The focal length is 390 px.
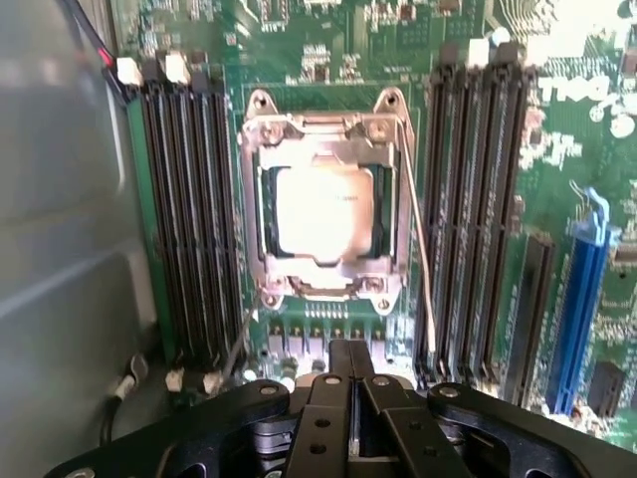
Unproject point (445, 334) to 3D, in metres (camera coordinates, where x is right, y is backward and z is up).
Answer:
(0.062, -0.190, -0.044)

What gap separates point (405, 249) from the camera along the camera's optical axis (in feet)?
0.592

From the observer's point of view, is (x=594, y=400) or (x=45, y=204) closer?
(x=45, y=204)

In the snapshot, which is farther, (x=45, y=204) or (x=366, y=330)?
(x=366, y=330)

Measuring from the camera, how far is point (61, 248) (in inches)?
5.71

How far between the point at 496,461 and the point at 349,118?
13.1 cm

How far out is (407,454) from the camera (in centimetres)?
7.3

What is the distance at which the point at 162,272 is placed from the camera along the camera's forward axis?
201 mm

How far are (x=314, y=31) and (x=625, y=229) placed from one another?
0.522ft

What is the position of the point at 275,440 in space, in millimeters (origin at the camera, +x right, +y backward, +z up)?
(-11, -99, -50)

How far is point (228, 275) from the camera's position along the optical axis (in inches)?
7.64

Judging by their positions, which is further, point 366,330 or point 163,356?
point 163,356

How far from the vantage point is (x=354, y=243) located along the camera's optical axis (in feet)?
0.584

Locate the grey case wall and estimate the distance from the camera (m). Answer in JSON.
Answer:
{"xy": [60, 249], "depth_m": 0.145}

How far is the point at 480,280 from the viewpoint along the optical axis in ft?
0.593

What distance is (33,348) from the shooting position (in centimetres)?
13.4

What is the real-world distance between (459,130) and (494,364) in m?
0.116

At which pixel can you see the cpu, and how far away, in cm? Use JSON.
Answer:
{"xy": [323, 209], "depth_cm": 17.4}

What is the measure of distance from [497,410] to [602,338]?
0.132 meters
